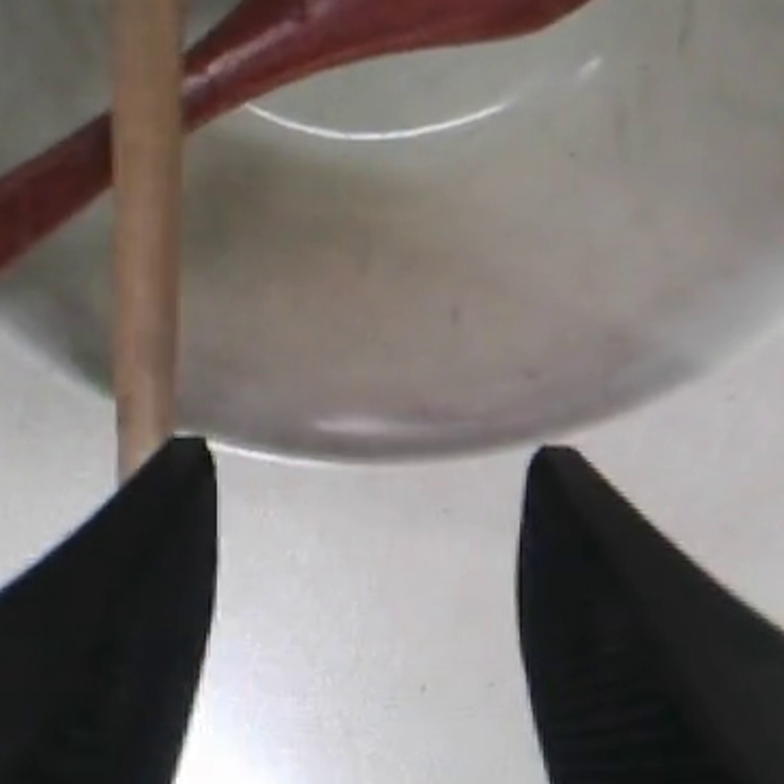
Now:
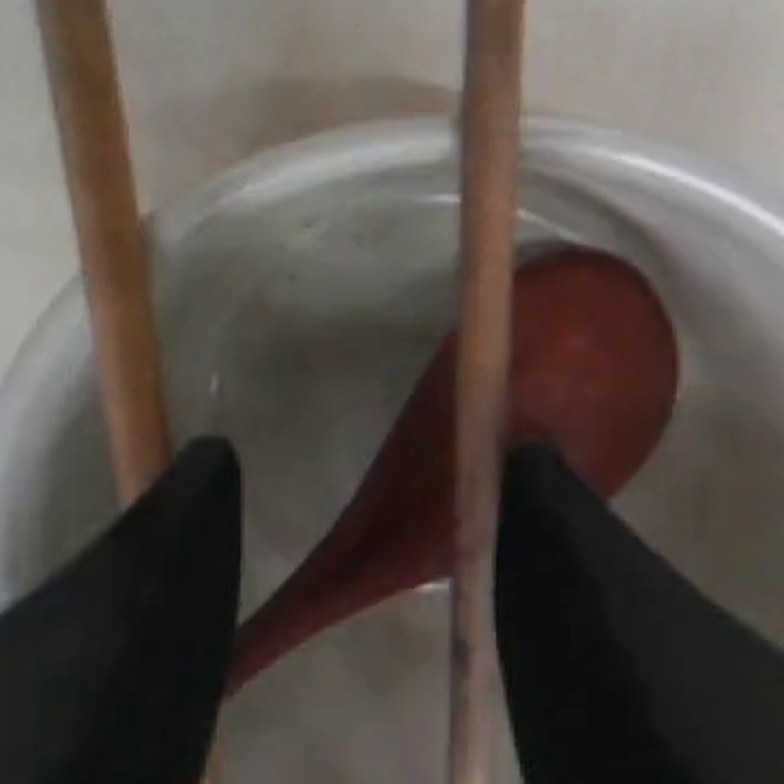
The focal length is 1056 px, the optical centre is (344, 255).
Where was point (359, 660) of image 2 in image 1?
[282, 209]
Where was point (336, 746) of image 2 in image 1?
[256, 287]
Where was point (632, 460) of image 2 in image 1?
out of view
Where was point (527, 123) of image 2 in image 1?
out of view
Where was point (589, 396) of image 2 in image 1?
out of view
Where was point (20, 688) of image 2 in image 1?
on the gripper
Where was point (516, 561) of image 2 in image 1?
on the gripper
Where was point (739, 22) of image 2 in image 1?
out of view
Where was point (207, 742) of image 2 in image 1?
on the gripper
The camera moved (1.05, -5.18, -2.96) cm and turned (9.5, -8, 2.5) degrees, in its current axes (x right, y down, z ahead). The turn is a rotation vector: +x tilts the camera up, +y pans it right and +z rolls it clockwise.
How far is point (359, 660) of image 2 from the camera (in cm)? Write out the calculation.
Same point in image 1: (282, 209)
Lens distortion: small
With the camera's turn undone = (282, 209) rotated by (-9.5, 8, -2.5) degrees = (432, 385)
Disparity in y = 385 − 660 = -275 px
Pixels from centre = 385 − 255 = 130 px
Depth = (focal length × move down − pixels from centre × move ahead) ÷ disparity = (1056 × (-5.18) − 130 × (-2.96)) ÷ (-275) = (-5470.08 − (-384.8)) ÷ (-275) = -5085.28 ÷ (-275) = 18.5 cm
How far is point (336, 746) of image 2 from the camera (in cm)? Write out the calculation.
Same point in image 1: (256, 287)
Lens distortion: small
With the camera's turn undone = (256, 287) rotated by (-9.5, 8, -2.5) degrees = (409, 465)
Disparity in y = 465 − 746 = -281 px
Pixels from centre = 465 − 255 = 210 px
Depth = (focal length × move down − pixels from centre × move ahead) ÷ disparity = (1056 × (-5.18) − 210 × (-2.96)) ÷ (-281) = (-5470.08 − (-621.6)) ÷ (-281) = -4848.48 ÷ (-281) = 17.3 cm
